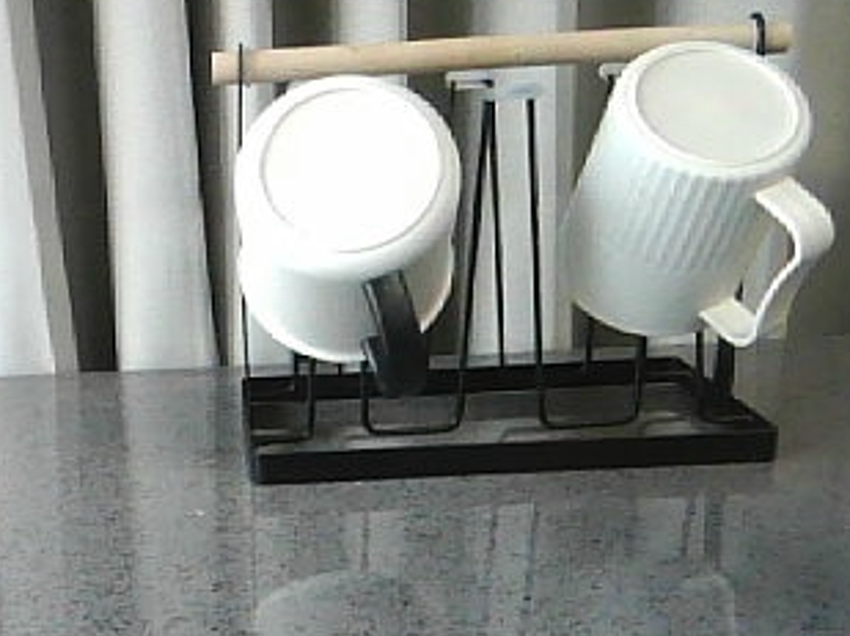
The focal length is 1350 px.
- viewer distance to the cup at (x=702, y=139): 50.9 centimeters
- width across the cup at (x=702, y=139): 9.5 centimeters
